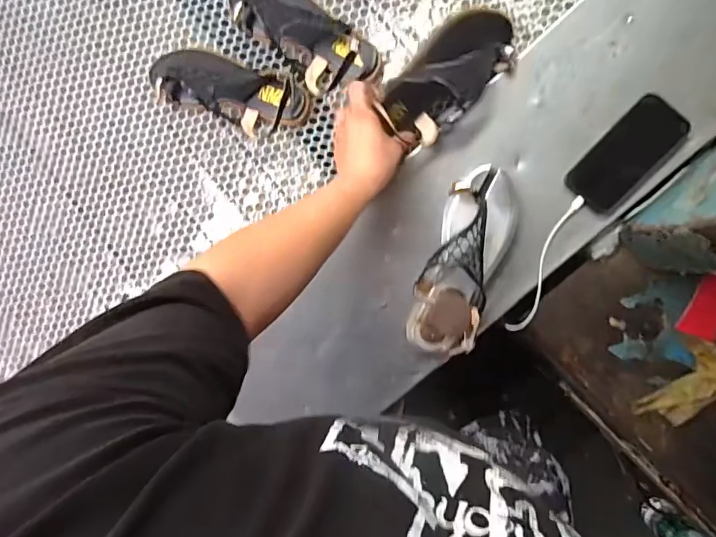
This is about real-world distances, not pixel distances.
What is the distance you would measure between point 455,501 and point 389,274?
0.38 meters

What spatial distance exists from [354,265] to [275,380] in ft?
0.63

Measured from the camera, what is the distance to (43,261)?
73.4cm

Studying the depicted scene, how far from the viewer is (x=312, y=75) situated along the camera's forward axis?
643 millimetres

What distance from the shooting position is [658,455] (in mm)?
651

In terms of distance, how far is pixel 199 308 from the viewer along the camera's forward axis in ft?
1.14

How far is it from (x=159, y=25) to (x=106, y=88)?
127 millimetres

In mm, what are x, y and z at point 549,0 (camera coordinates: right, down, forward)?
(255, -356, 618)

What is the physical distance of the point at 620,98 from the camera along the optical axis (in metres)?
0.58

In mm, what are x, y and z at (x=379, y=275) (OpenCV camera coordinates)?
(30, 10, 646)

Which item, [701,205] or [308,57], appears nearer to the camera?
[701,205]

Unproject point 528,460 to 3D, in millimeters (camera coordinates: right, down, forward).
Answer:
(254, 287, 692)

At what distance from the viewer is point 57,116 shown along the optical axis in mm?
723

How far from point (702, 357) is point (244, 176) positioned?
686 millimetres

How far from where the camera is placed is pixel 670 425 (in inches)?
24.83

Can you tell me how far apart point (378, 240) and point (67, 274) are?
50.0 centimetres

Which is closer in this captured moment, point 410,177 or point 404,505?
point 404,505

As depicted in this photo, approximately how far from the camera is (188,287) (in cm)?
35.3

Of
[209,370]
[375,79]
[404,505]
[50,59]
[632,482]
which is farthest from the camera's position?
[632,482]

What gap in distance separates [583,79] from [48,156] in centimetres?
80.0

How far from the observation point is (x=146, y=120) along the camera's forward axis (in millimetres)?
702

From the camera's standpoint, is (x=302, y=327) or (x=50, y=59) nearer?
(x=302, y=327)

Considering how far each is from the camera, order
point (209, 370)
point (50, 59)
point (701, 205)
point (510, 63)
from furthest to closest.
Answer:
point (50, 59) > point (510, 63) > point (701, 205) > point (209, 370)
